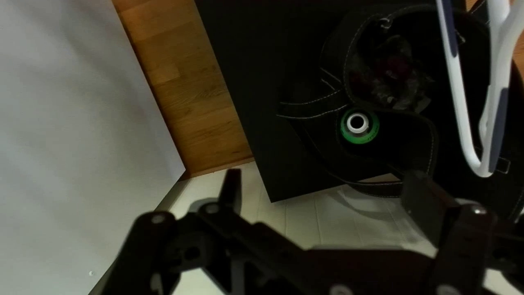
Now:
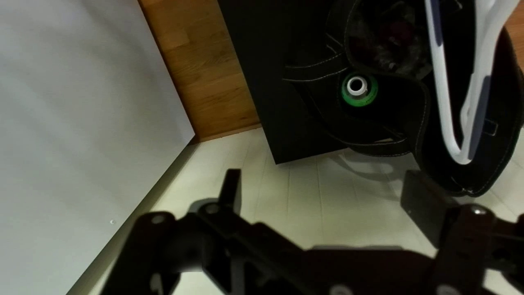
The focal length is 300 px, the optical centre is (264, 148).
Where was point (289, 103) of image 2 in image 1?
[284, 138]
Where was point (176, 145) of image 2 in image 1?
[165, 182]
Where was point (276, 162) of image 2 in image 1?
[272, 200]
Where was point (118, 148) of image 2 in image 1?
[101, 189]
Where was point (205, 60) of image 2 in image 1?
[196, 94]
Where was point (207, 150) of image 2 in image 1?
[199, 186]
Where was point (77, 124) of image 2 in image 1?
[56, 166]
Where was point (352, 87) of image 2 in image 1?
[352, 125]
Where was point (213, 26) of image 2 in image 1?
[204, 61]
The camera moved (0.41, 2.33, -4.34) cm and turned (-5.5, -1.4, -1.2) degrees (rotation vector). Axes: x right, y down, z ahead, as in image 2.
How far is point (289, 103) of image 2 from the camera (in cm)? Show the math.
Match in image 1: (284, 138)
Lens distortion: small
Without the rotation = (284, 138) rotated by (5.5, 1.4, 1.2) degrees = (292, 109)
Parallax in y = 109 - 103 = 6 px, too small to triangulate
Depth: about 80.4 cm
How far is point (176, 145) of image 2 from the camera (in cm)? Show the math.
Match in image 1: (165, 182)
Lens distortion: small
Without the rotation = (165, 182) rotated by (5.5, 1.4, 1.2) degrees = (173, 151)
Parallax in y = 151 - 145 = 6 px, too small to triangulate
Depth: about 114.5 cm
